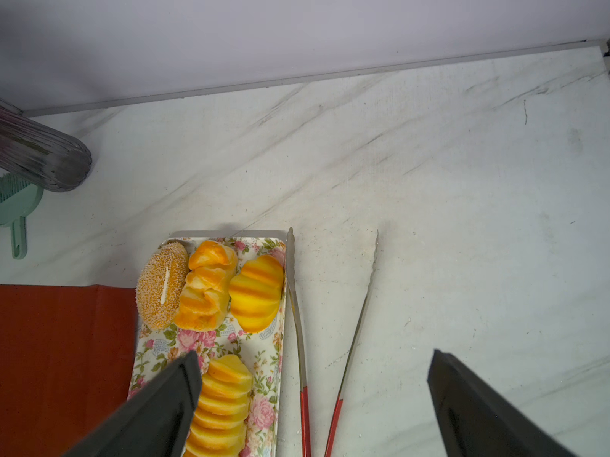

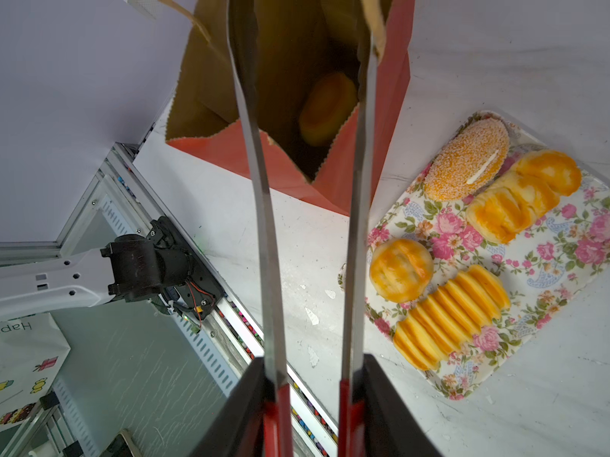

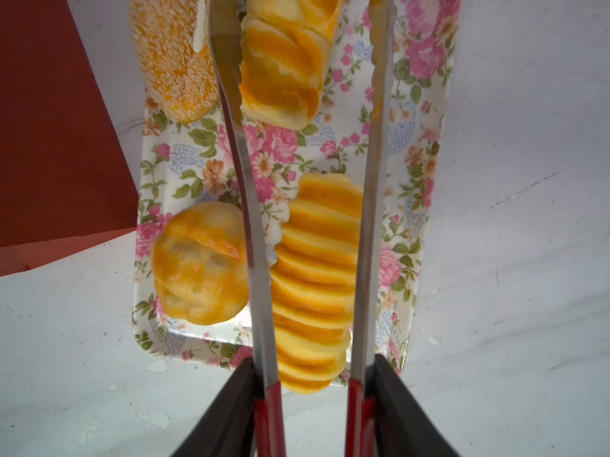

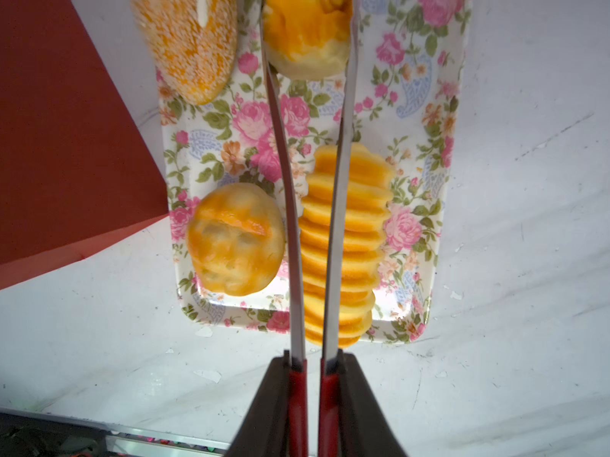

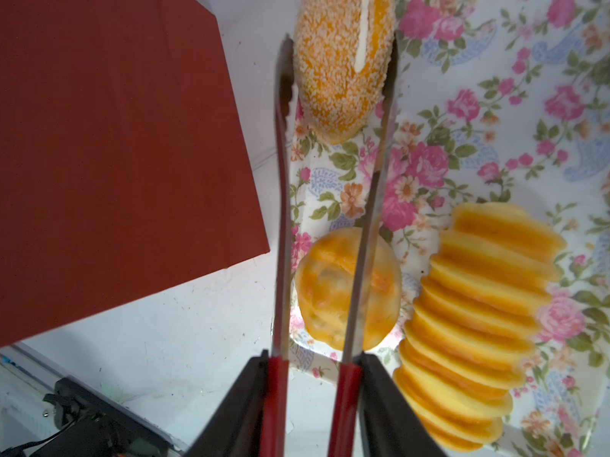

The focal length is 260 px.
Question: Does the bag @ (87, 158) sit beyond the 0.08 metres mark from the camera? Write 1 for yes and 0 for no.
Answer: 1

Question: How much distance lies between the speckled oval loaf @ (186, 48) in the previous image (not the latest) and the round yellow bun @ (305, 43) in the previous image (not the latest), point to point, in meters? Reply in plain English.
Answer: Around 0.074 metres.

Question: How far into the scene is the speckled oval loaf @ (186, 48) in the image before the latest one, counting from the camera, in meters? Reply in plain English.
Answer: 0.155 metres, roughly.

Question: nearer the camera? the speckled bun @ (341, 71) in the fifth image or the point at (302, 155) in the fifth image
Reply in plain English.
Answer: The speckled bun @ (341, 71) in the fifth image, I think.

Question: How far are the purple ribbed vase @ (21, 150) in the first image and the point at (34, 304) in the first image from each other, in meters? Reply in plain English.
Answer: About 0.294 metres apart.

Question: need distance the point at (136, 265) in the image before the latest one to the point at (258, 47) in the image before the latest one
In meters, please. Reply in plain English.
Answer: approx 0.212 metres

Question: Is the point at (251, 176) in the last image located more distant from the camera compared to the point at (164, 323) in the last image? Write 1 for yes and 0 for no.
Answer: 0

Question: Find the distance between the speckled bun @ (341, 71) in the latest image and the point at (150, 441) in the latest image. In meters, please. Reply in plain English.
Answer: Somewhere around 0.414 metres.

